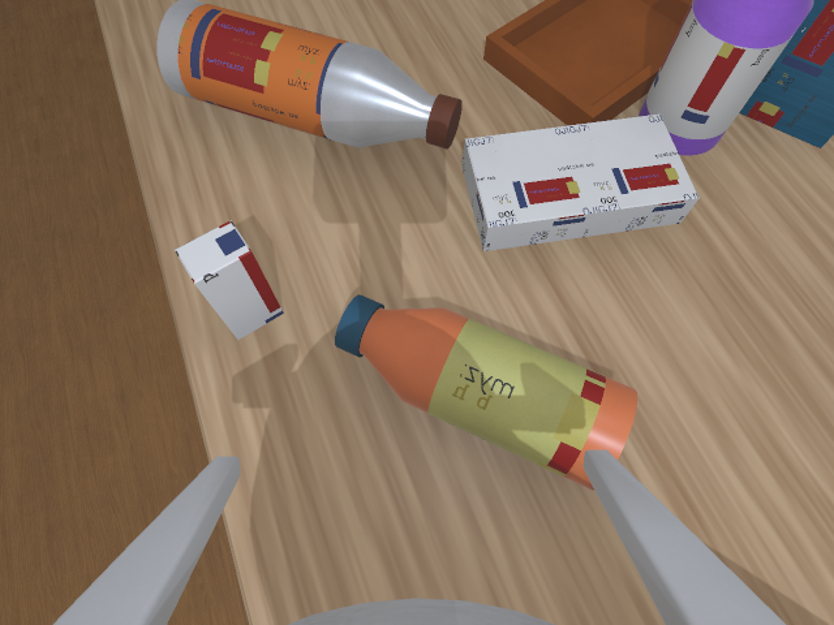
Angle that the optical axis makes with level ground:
65 deg
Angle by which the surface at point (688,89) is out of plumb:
0 deg
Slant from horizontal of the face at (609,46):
0 deg
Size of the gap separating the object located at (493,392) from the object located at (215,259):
1.7 inches
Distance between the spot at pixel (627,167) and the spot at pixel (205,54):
10.4 inches
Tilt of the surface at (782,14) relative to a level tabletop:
62 deg
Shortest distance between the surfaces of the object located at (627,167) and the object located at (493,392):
2.3 inches
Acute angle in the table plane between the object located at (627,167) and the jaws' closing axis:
8 deg
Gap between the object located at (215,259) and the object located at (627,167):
4.9 inches
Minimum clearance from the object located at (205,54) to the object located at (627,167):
0.4 inches
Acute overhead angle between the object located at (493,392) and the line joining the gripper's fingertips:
27 deg
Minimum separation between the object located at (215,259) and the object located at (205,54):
3.9 inches
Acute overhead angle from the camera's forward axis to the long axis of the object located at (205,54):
69 deg
